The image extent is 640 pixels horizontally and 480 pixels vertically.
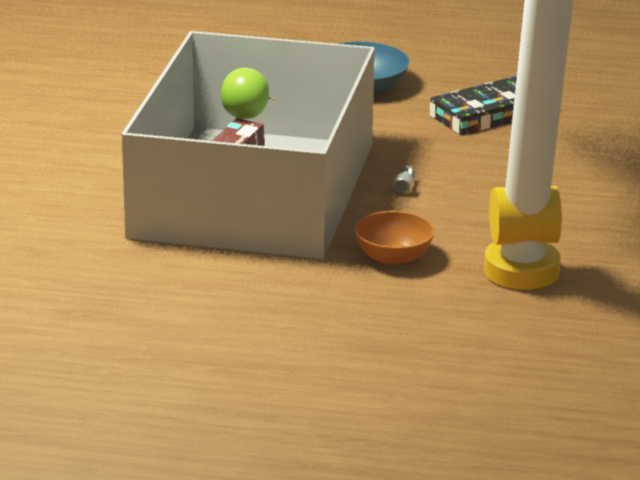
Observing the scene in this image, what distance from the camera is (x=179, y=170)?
10.512 feet

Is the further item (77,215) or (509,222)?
(77,215)

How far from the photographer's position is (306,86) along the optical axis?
3.542 metres

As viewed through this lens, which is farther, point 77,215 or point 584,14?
point 584,14

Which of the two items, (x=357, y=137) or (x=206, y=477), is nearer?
(x=206, y=477)

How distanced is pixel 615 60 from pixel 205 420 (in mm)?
1365

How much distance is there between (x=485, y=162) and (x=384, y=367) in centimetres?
66.0

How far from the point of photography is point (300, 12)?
13.368 feet

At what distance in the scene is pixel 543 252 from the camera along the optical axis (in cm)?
315.7

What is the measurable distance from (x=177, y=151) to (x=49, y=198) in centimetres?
29.5

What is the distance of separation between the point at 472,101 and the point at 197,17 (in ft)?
2.132

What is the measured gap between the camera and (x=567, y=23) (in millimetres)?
2919

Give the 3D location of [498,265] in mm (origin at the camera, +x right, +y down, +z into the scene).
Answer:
(254, 36, 3143)

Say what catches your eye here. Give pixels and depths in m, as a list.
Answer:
- box [476, 106]: 3.625 m

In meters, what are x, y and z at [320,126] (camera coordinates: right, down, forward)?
(0.001, -0.183, 3.570)

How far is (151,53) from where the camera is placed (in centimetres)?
389.6

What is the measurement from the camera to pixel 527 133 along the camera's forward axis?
9.910ft

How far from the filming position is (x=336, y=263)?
10.538ft
